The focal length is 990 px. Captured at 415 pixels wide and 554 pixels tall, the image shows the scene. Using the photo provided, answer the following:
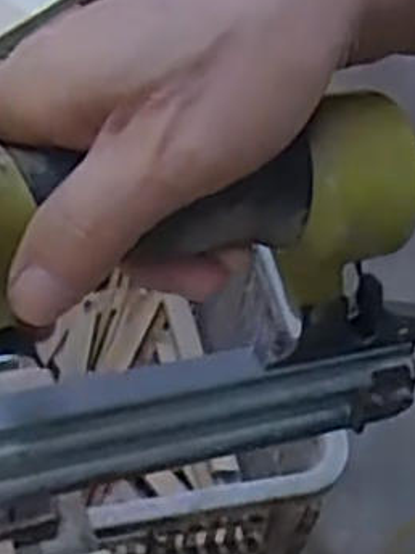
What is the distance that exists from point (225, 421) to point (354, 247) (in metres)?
0.086

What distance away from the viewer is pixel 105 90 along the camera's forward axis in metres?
0.234

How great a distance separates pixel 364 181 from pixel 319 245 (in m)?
0.023

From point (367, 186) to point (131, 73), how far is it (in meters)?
0.081

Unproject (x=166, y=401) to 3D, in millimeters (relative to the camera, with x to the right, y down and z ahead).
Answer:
(-14, 41, 331)

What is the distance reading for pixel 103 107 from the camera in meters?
0.236

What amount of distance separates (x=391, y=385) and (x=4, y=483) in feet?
0.465

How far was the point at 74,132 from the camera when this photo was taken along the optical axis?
0.800 ft

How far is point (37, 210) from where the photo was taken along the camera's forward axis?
0.811 ft

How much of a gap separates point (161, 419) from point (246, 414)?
32 mm

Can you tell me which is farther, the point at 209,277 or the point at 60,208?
the point at 209,277

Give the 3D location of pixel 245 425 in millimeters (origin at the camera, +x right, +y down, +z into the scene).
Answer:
(13, 51, 347)

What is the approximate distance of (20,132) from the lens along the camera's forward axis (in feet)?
0.808

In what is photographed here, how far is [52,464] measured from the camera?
31.9cm

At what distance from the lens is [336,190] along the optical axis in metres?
0.279

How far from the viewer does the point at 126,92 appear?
23.3 cm

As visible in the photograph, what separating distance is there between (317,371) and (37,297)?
13.3cm

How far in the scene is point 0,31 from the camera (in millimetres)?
456

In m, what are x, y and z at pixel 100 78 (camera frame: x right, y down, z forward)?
(-0.026, -0.048, 0.235)
